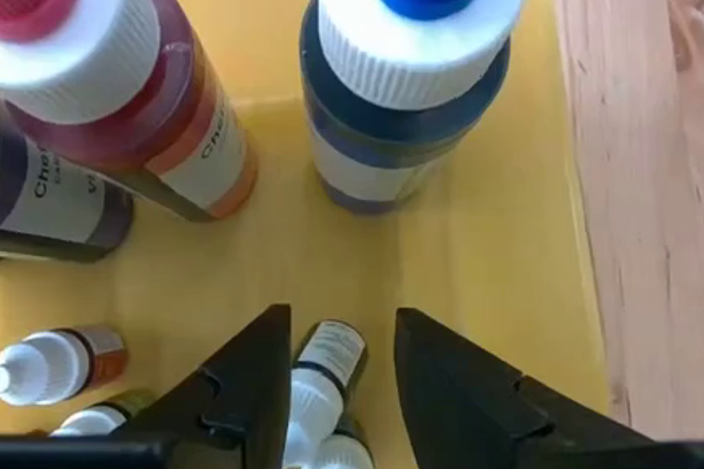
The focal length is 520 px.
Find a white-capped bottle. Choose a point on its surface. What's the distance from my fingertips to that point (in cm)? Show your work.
Where the fingertips would meet: pixel (353, 334), depth ≈ 11.0 cm
White-capped bottle: pixel (66, 360), depth ≈ 12.5 cm
Ahead = object depth - fingertip depth = 12.5 - 11.0 = 1.5 cm
Right of the fingertips ≈ -6.8 cm
Down from the fingertips ≈ 0.9 cm
Distance = √(ahead² + right² + down²) = √(1.5² + (-6.8)² + 0.9²) = 7.0 cm
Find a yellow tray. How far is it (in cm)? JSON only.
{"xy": [474, 257], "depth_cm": 15.6}
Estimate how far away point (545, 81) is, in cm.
16.1
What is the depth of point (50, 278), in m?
0.163
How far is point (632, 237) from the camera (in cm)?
15.4
